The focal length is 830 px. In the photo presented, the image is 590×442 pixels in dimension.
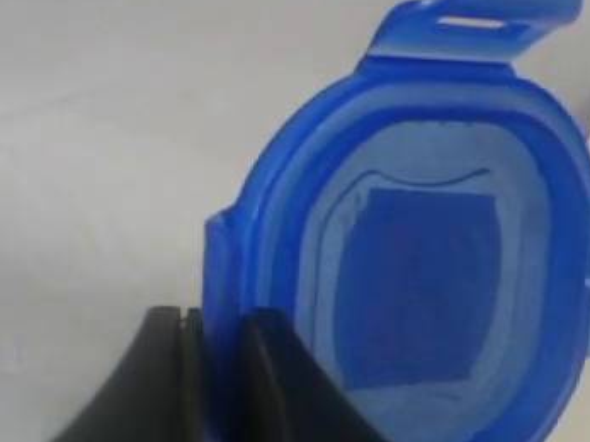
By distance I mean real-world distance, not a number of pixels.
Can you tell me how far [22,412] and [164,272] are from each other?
0.339 ft

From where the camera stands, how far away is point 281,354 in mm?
105

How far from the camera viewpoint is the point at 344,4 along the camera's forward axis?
0.42 m

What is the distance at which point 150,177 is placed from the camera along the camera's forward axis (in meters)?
0.42

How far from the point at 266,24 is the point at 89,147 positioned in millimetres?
108

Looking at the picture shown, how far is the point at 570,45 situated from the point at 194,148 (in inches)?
8.18

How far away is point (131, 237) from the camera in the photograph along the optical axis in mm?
425

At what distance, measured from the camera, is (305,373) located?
3.93 inches

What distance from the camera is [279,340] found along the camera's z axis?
0.359ft

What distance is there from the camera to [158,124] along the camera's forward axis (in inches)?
16.36

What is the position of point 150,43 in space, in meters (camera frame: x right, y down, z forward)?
(-0.071, -0.087, 0.405)

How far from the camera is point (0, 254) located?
0.41 metres

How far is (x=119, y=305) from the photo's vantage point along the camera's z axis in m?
0.43

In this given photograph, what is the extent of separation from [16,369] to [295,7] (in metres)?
0.23

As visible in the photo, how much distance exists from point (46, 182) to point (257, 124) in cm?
11.1

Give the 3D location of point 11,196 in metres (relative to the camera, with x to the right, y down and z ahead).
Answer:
(-0.140, -0.012, 0.405)

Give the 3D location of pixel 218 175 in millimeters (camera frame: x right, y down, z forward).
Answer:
(-40, -23, 430)
